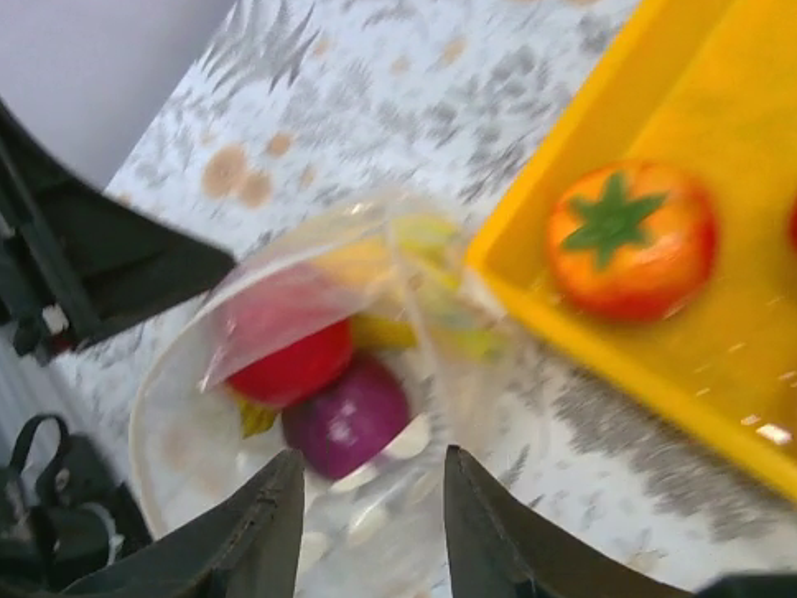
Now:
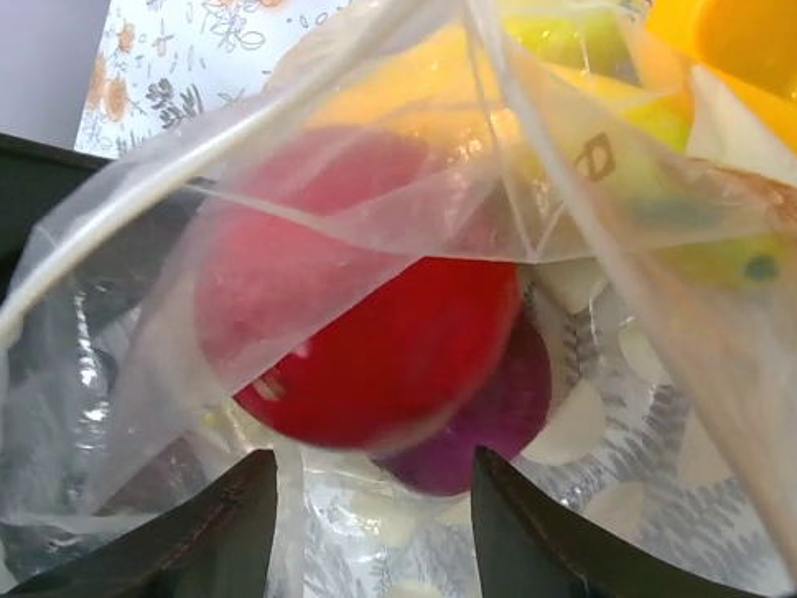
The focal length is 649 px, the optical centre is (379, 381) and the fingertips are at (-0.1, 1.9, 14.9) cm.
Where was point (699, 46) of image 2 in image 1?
[484, 264]
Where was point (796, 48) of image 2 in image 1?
[530, 272]
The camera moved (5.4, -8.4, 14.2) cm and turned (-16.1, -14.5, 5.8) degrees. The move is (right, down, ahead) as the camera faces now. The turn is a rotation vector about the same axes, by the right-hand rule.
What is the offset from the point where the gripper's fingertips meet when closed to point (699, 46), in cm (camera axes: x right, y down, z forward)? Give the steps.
Same point in image 1: (484, 264)
Lens distortion: small, but the point shifts too little to triangulate reliably
Estimated depth ≈ 13.0 cm
Right of the camera = (x - centre x) × depth / focal length = (699 - 379) × 13.0 / 649 = 6.4 cm
Down from the camera = (y - centre y) × depth / focal length = (46 - 381) × 13.0 / 649 = -6.7 cm
From the fingertips = (right, down, depth) - fingertips = (6.4, -6.7, 13.0) - (-0.1, 1.9, 14.9) = (6.5, -8.6, -1.9) cm
Would closing now pinch that exact spot? no
